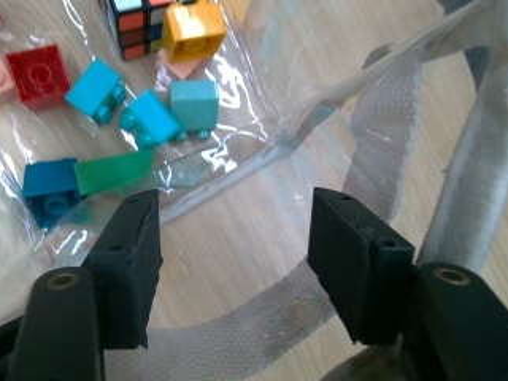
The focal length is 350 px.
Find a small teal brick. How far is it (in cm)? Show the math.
Pixel: (148, 121)
Opposite edges: (131, 103), (164, 141)
Size in pixels = √((164 - 131)² + (141 - 103)²) = 50 px
Real size ≈ 3.1 cm
Distance from the camera = focal length × real size / size in pixels = 350 × 3.1 / 50 = 21.7 cm
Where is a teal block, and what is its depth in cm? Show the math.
Pixel: (97, 94)
Opposite edges: (83, 113), (114, 71)
Size in pixels = √((114 - 83)² + (113 - 71)²) = 52 px
Real size ≈ 3.2 cm
Distance from the camera = focal length × real size / size in pixels = 350 × 3.2 / 52 = 21.5 cm
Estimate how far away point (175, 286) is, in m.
0.250
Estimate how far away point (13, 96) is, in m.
0.224
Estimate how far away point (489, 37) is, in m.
0.073
